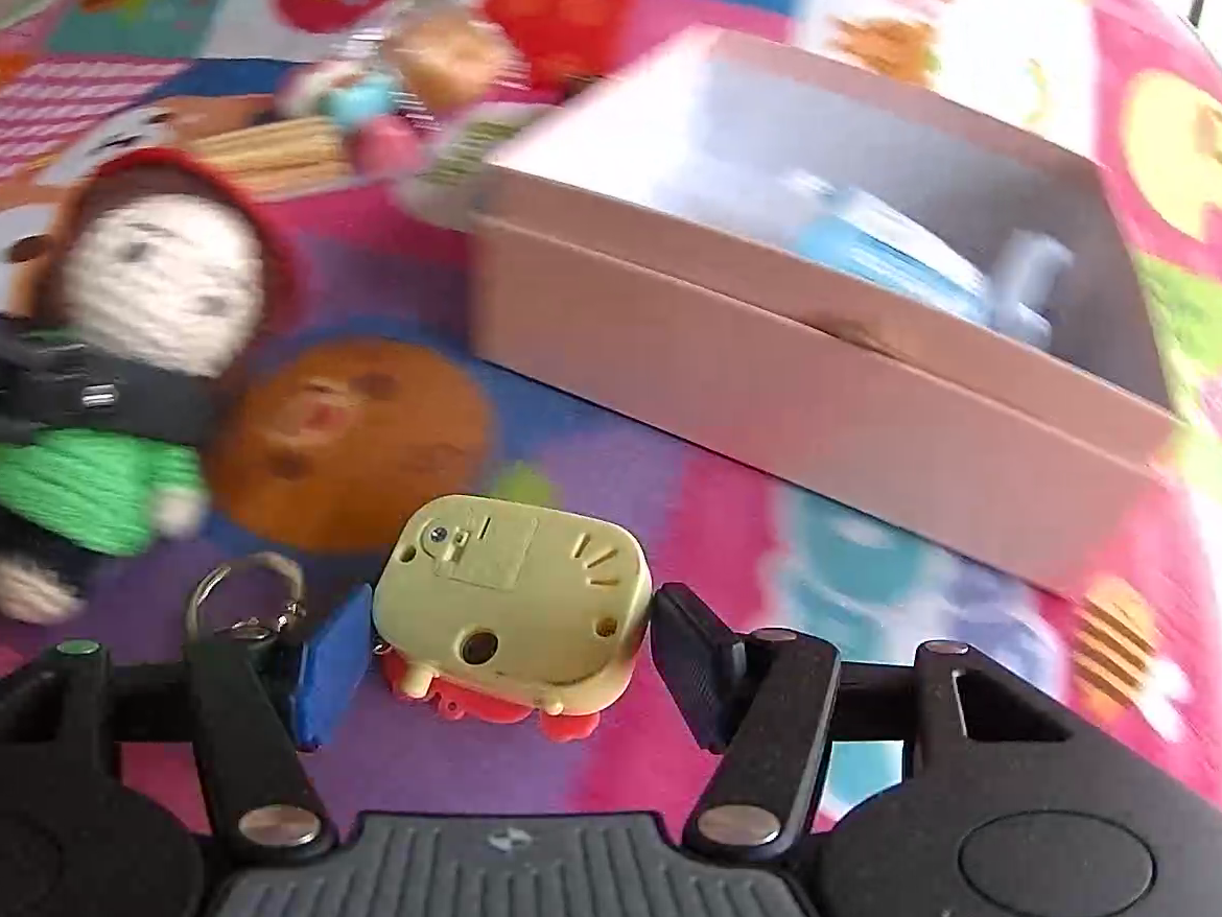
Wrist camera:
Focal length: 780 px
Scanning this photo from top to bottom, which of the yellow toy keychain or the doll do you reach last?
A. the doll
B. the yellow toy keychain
B

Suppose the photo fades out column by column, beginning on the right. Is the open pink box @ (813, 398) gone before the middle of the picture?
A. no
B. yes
B

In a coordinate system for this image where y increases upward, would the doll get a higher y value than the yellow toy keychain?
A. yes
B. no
A

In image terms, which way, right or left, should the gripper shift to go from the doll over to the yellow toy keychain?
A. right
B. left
A

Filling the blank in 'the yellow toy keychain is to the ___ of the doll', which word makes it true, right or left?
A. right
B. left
A

